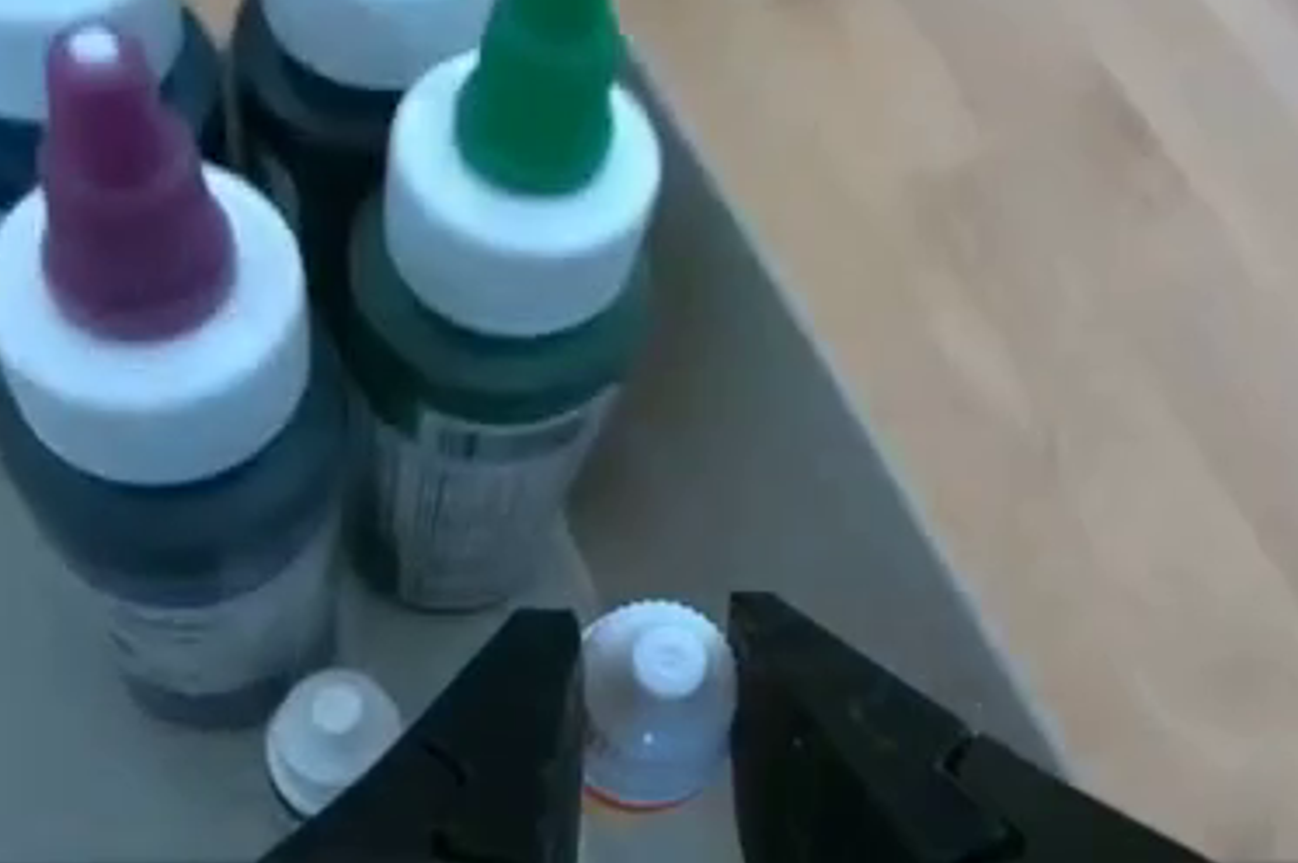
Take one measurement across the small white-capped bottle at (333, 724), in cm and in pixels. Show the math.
Physical span ≈ 1.8 cm
Opposite edges: (273, 785), (377, 682)
Span in the image = √((377 - 273)² + (785 - 682)²) = 146 px
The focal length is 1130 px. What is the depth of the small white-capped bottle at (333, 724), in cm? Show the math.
Distance from the camera = focal length · physical span / span in the image = 1130 · 1.8 / 146 = 13.9 cm
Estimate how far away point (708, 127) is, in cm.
25.5
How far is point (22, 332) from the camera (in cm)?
9.0
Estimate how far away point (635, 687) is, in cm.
9.6
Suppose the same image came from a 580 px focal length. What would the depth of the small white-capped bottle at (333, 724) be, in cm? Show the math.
Distance from the camera = focal length · physical span / span in the image = 580 · 1.8 / 146 = 7.2 cm
